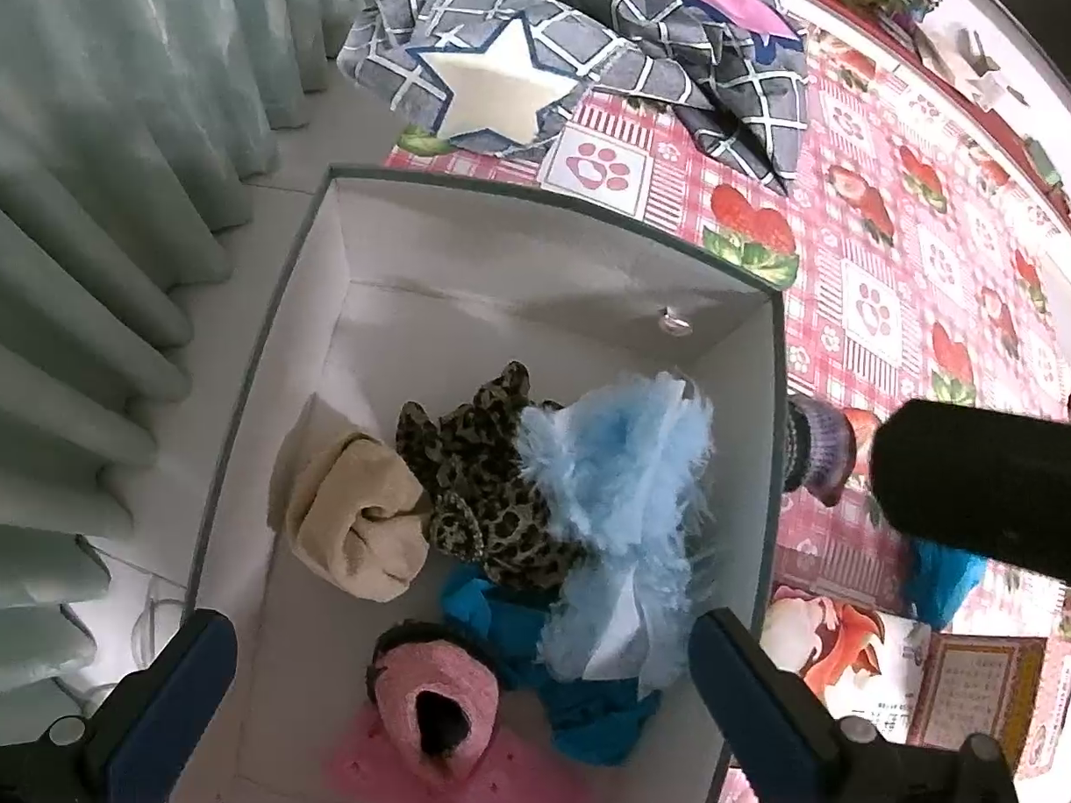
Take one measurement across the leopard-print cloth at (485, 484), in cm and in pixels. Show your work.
Real span ~ 8.9 cm
Opposite edges: (460, 405), (520, 592)
Span in pixels = sqrt((520 - 460)**2 + (592 - 405)**2) = 196 px
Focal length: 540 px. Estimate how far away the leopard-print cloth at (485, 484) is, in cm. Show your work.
Depth = focal length * real span / span in pixels = 540 * 8.9 / 196 = 24.5 cm
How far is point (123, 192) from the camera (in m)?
0.528
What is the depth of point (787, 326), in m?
0.315
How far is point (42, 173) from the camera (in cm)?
37.1
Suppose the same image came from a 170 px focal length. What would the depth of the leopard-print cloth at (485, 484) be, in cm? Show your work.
Depth = focal length * real span / span in pixels = 170 * 8.9 / 196 = 7.7 cm
